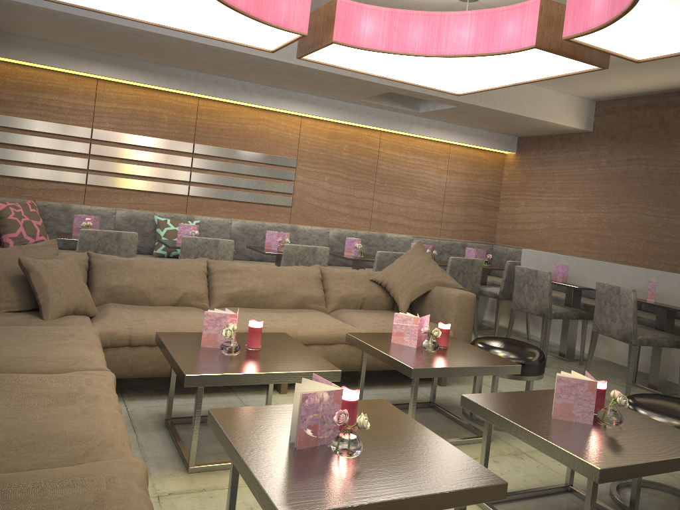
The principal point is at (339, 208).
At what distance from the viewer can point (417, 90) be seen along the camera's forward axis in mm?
5204

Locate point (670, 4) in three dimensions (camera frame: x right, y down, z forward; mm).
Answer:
(1115, -690, 1982)

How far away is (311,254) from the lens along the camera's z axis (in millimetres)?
4606

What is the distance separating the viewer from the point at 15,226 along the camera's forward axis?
4.50 metres

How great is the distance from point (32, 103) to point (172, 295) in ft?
8.71

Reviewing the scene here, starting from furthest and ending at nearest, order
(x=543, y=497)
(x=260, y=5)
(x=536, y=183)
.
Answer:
(x=536, y=183)
(x=260, y=5)
(x=543, y=497)

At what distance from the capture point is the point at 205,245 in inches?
167

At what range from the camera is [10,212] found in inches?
178

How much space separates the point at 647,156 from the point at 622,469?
179 inches

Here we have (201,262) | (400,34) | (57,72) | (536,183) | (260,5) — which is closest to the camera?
(260,5)

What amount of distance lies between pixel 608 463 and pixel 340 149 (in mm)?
4816

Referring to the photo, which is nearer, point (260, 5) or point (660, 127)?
point (260, 5)

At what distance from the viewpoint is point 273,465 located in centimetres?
153

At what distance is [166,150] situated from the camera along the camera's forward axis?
5515 millimetres

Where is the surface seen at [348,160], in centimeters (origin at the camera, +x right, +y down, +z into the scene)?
(9, -53, 638)

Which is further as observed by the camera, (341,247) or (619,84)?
(341,247)

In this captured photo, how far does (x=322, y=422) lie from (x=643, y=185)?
4.99 m

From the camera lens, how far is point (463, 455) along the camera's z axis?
173 cm

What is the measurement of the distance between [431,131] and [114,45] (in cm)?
345

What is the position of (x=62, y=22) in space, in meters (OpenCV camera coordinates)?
(-1.98, -1.33, 4.19)

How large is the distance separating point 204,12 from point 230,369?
1.58m

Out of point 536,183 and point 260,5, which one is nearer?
point 260,5

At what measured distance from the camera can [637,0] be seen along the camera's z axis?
1.95 meters
